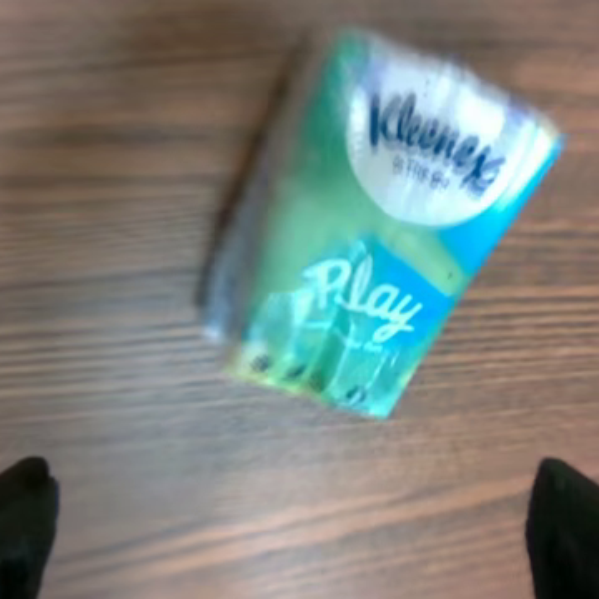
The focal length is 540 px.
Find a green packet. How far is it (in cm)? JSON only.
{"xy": [403, 165], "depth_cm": 9.8}
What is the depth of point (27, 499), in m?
0.081
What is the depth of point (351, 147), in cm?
9.7
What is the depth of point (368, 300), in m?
0.110
